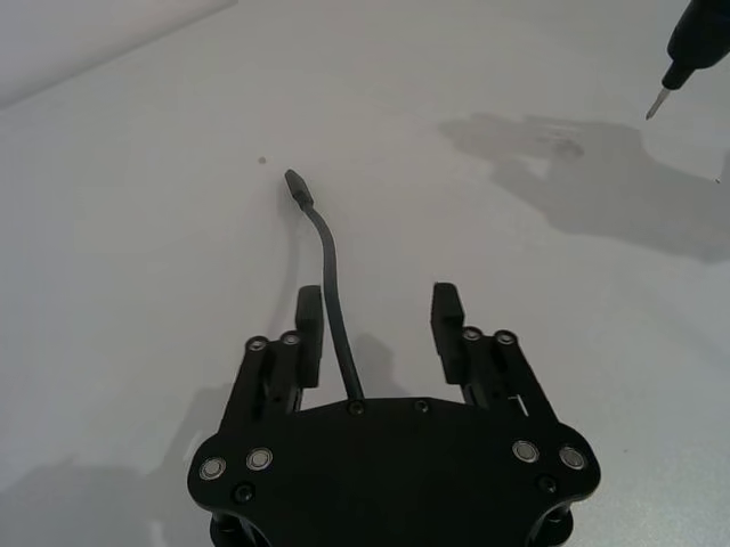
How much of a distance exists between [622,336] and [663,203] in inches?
3.52

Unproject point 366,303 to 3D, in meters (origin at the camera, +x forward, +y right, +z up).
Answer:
(0.210, 0.001, -0.012)

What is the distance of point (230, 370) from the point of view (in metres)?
0.194

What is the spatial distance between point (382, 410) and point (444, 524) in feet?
0.100

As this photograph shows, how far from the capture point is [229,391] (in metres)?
0.189

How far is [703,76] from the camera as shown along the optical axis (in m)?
0.295

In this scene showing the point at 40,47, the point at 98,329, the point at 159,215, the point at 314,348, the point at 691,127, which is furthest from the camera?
the point at 40,47

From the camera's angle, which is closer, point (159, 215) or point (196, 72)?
point (159, 215)

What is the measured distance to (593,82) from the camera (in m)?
0.296

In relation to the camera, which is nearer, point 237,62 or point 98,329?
point 98,329

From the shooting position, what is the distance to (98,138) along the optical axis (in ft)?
0.922

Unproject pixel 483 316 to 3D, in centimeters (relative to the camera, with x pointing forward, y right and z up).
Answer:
(20.4, 5.3, -1.7)

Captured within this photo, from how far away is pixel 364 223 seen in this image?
236 mm

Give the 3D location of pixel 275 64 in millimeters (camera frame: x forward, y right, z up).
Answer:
(317, -64, 152)

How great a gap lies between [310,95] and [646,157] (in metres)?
0.208

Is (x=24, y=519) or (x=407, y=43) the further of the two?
(x=407, y=43)

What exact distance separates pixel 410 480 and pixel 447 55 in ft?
0.997

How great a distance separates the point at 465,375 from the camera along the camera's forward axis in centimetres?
14.3

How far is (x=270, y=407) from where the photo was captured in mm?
124

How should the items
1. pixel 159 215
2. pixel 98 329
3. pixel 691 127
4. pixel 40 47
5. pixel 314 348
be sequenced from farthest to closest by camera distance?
pixel 40 47 → pixel 691 127 → pixel 159 215 → pixel 98 329 → pixel 314 348

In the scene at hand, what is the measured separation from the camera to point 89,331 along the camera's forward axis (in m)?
0.207

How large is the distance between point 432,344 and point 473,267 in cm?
4.7

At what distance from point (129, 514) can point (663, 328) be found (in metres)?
0.231
